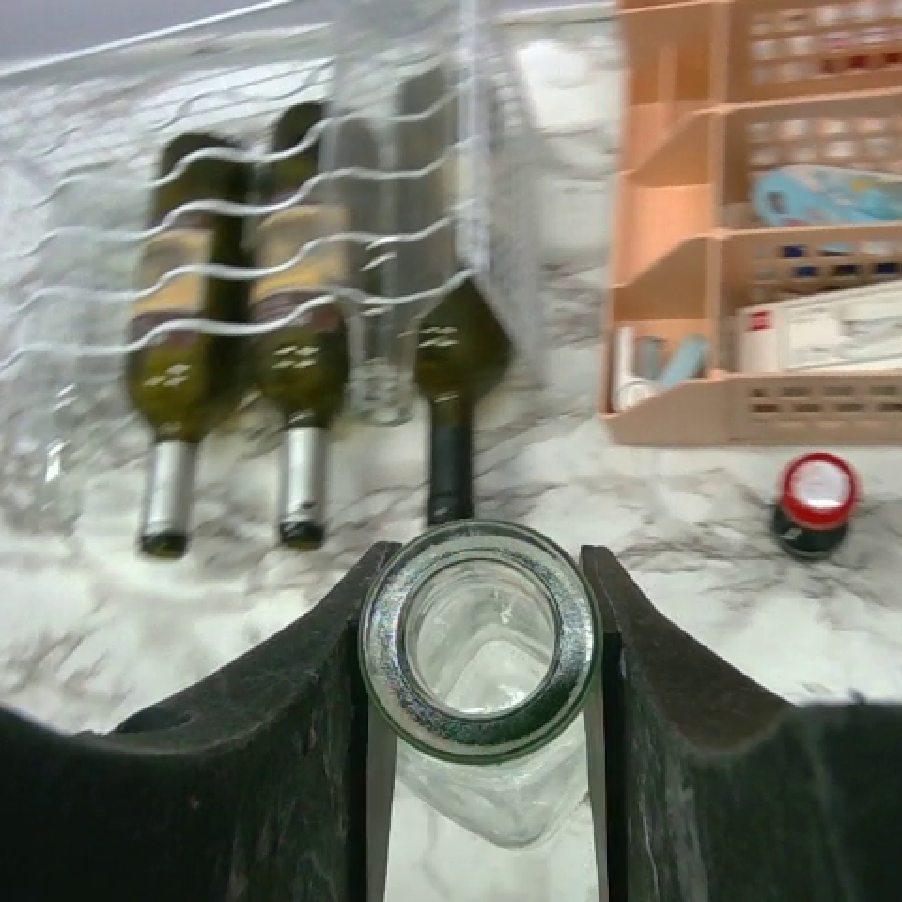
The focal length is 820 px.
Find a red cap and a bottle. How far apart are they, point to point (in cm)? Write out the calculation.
Red cap: pixel (820, 478), depth ~ 37.5 cm
Bottle: pixel (183, 371), depth ~ 49.8 cm
Gap in the image plane ~ 35.2 cm
Depth gap = 49.8 - 37.5 = 12.3 cm
Straight-line distance = sqrt(gap in the image plane**2 + depth gap**2) = sqrt(35.2**2 + 12.3**2) = 37.3 cm
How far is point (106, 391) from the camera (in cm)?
60.0
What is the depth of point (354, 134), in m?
0.456
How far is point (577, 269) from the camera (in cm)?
53.3
